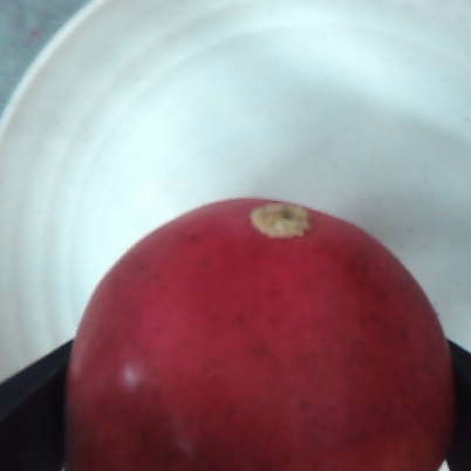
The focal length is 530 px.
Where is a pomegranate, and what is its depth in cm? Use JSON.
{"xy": [263, 356], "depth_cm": 8.3}
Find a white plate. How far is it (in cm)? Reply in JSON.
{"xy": [103, 122], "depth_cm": 16.1}
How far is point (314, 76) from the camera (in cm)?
15.0
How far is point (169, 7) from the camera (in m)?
0.143
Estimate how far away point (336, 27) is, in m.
0.141
